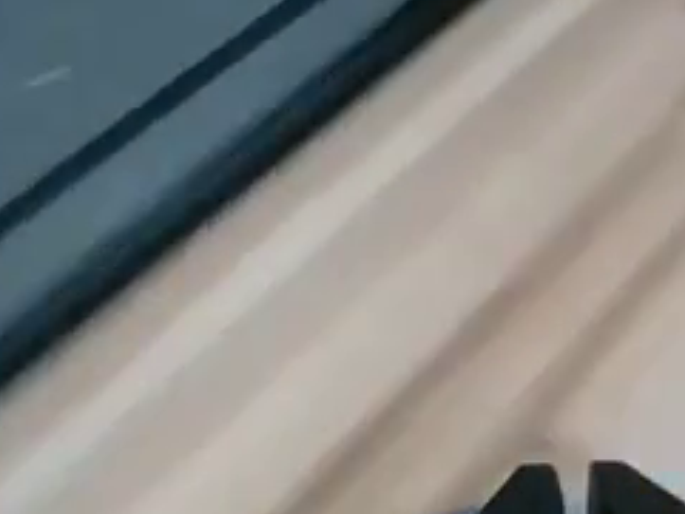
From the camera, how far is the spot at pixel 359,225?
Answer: approximately 0.453m
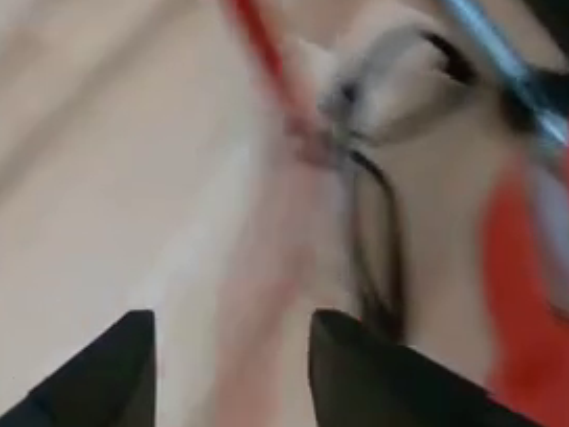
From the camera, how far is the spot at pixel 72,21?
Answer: approximately 0.309m
